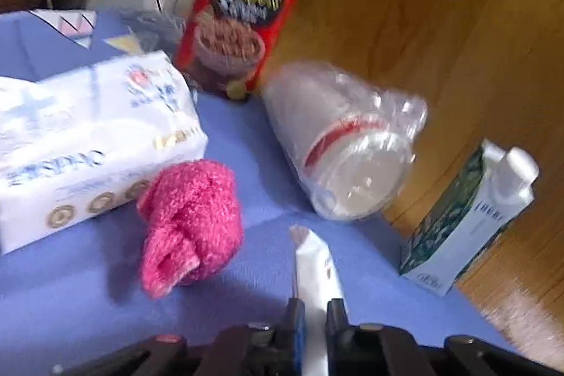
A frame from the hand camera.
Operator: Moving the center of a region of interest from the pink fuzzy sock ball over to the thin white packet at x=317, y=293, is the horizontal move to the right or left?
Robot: right
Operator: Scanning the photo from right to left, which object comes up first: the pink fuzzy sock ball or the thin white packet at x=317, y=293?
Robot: the thin white packet
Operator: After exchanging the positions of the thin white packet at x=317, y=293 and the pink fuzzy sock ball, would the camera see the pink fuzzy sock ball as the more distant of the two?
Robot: no
